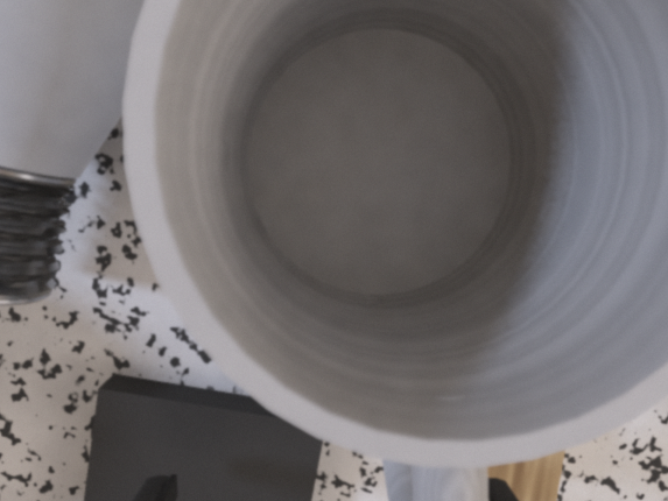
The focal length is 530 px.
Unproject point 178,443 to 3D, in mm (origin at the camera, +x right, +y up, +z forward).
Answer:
(-37, -46, 126)

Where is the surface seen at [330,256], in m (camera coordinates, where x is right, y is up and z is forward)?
(-0.001, -0.002, 0.127)

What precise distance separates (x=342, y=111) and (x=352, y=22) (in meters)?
0.019

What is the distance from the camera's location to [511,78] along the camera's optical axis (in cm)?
11.0

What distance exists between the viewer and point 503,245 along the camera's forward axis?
0.115 meters

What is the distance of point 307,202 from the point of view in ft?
0.411

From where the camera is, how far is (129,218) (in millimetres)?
128

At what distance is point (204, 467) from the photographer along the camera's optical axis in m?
0.127

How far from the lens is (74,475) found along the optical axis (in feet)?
0.447

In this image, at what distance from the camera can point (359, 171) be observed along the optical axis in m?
0.125

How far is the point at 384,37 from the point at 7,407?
0.130m

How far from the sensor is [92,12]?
0.086m

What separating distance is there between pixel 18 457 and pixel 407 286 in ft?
0.358

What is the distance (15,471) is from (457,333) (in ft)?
0.396
